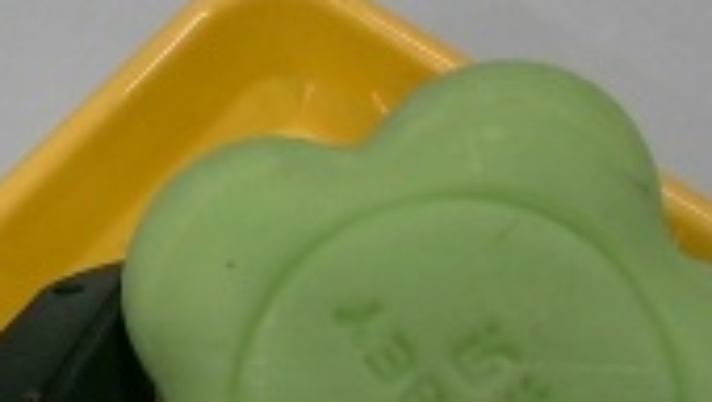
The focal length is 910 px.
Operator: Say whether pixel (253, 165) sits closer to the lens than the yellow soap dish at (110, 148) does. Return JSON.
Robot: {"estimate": true}
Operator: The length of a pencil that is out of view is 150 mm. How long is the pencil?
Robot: The pencil is 150 mm long.
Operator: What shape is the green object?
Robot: Flower-like, with rounded lobes
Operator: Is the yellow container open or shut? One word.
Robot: Open
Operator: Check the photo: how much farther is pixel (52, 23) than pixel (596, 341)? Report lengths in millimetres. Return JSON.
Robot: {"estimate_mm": 149}
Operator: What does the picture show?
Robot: A pale green, flower-shaped object with embossed marks sits in front of a glossy yellow tray on a grey surface, with a black part at the lower left.
